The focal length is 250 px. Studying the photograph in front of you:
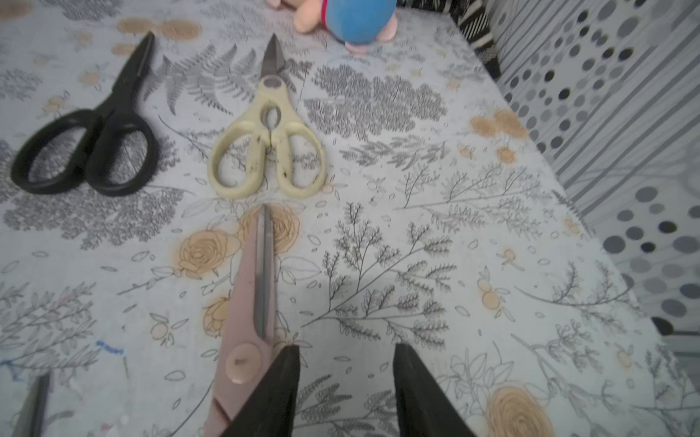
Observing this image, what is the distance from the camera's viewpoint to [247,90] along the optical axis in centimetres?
22.7

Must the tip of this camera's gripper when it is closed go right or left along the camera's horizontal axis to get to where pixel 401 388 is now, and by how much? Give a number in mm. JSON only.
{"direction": "right", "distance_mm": 19}

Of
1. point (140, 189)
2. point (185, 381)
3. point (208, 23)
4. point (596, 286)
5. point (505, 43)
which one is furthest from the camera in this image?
point (505, 43)

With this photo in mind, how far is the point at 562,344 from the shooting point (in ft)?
0.528

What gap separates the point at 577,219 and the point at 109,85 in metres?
0.414

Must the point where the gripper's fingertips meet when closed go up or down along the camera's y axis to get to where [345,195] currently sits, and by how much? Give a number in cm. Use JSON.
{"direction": "up", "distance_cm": 6.7}

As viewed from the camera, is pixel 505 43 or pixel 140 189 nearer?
pixel 140 189

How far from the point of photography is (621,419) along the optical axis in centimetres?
14.5

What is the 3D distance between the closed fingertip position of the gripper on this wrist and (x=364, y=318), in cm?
5.4

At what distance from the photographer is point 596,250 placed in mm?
205

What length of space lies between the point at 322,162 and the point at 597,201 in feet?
1.007

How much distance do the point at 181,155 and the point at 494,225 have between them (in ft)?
0.813

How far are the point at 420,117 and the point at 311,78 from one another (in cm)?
11.8

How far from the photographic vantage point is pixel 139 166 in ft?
0.563

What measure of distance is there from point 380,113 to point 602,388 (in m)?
0.249

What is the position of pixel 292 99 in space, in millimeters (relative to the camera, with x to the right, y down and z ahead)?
(-51, -104, 231)

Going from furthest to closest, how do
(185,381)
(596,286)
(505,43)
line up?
(505,43) → (596,286) → (185,381)

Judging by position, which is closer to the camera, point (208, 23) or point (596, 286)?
point (596, 286)

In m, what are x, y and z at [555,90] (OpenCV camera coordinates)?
(0.263, -0.150, 0.307)

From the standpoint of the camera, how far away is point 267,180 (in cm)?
18.4

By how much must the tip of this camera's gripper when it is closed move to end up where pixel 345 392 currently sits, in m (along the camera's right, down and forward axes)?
(-0.001, 0.035, 0.034)

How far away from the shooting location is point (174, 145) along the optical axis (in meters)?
0.184

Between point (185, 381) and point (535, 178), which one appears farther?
point (535, 178)

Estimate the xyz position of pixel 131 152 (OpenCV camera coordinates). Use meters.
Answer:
(-0.154, -0.044, 0.176)

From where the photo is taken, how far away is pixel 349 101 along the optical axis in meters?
0.243

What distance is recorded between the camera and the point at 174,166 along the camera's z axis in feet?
0.578

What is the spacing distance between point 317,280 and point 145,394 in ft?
0.313
